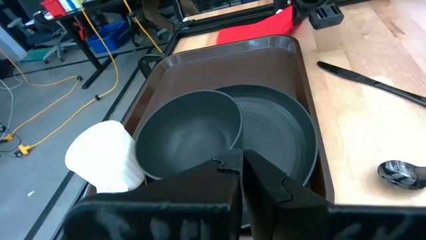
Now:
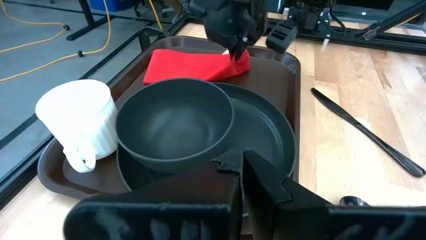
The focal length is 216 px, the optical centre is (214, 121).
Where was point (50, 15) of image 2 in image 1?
[63, 72]
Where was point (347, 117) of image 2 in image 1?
[363, 79]
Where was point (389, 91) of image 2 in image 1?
[403, 38]
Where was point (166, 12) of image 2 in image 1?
[161, 34]
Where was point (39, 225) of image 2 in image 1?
out of view
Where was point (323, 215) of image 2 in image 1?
on the gripper
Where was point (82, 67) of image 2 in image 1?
[102, 108]
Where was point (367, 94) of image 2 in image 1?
[379, 49]
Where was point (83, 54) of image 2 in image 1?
[100, 97]
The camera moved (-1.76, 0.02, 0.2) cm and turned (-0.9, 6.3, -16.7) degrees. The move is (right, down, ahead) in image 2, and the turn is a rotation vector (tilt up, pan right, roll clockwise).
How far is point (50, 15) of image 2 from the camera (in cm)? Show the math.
Match in image 1: (63, 72)
Lens distortion: small
Without the rotation = (63, 72) rotated by (0.9, -6.3, 16.7) degrees = (48, 15)
Disparity in x = 48 - 50 = -2 px, too small to triangulate
Depth by eye: about 254.8 cm
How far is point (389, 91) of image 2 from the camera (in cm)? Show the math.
Match in image 1: (403, 38)
Lens distortion: small
Without the rotation = (403, 38) rotated by (0.9, -6.3, 16.7) degrees = (380, 91)
Disparity in x = 380 - 389 = -9 px, too small to triangulate
Depth by eye: about 44.5 cm
